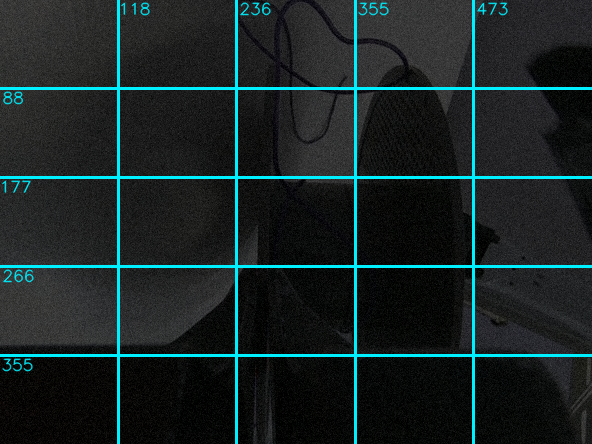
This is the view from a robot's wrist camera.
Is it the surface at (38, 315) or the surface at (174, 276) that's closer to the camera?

surface at (38, 315)

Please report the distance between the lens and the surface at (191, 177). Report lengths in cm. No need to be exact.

24

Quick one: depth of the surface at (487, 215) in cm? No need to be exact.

78

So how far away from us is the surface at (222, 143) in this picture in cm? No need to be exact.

25

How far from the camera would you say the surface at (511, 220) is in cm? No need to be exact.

77

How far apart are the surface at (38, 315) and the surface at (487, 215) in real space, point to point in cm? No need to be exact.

78

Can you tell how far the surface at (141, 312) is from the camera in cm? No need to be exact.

24

